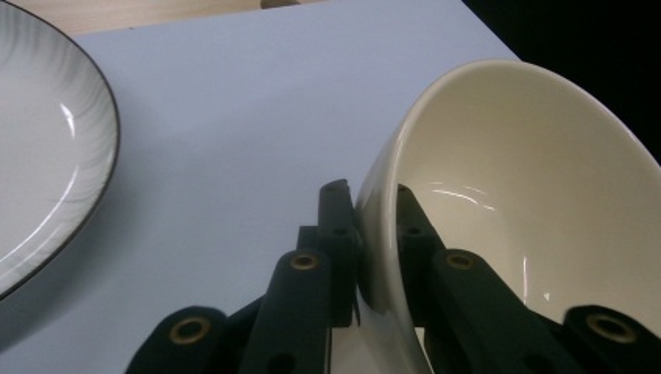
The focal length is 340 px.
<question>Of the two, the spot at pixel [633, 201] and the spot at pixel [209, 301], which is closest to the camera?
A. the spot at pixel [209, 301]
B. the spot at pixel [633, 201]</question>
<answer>B. the spot at pixel [633, 201]</answer>
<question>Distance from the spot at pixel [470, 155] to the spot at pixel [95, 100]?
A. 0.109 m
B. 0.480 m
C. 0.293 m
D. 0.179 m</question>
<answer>D. 0.179 m</answer>
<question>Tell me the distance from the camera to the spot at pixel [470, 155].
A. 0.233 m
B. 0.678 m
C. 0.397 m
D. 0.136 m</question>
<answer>D. 0.136 m</answer>
